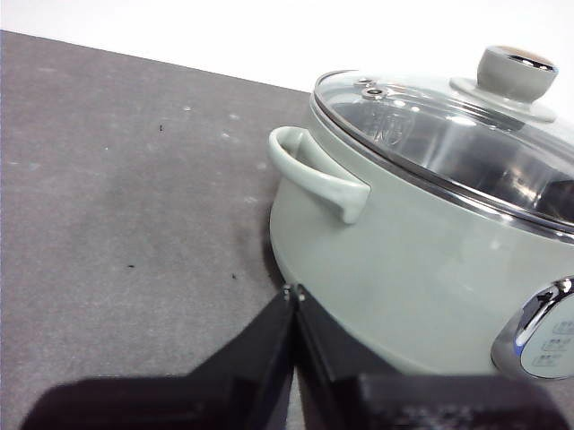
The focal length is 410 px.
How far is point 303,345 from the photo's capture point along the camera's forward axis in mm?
100

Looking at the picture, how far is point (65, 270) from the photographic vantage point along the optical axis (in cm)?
27.4

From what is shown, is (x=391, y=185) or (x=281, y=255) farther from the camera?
(x=281, y=255)

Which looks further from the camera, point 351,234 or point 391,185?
point 351,234

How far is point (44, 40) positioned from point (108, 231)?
49.8 centimetres

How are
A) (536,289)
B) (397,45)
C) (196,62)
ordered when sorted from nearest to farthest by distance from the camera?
1. (536,289)
2. (196,62)
3. (397,45)

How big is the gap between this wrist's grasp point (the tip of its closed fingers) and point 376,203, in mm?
94

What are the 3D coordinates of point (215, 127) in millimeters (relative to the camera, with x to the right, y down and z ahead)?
(-102, -115, 530)

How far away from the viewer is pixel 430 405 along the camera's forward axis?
0.05 m

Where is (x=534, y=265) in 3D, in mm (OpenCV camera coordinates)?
(111, 23, 190)

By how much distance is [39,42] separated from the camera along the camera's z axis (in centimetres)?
62.5

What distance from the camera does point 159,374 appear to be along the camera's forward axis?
230 millimetres

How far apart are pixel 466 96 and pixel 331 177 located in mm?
124

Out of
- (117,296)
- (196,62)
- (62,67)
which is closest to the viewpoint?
(117,296)

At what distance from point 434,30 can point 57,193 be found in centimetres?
71.8

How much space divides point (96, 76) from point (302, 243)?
0.47 m

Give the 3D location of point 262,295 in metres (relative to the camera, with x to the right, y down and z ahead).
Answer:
(-0.023, 0.059, 0.300)

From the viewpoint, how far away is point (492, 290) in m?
0.20

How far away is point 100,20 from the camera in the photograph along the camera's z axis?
2.169 ft

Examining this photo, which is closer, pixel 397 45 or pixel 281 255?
pixel 281 255

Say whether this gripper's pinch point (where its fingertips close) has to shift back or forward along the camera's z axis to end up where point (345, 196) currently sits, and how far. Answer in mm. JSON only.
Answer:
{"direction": "forward", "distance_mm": 76}

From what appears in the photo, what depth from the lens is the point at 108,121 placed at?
1.532 ft

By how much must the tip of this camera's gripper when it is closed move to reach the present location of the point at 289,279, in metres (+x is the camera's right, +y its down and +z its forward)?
(-0.003, 0.018, 0.149)

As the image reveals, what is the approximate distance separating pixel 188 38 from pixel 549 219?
67.2 centimetres

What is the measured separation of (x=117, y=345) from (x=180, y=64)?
0.60m

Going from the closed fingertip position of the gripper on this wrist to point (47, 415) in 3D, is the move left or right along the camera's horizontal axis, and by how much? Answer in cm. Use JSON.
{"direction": "left", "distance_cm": 3.1}

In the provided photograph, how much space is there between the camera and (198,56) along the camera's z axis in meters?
0.72
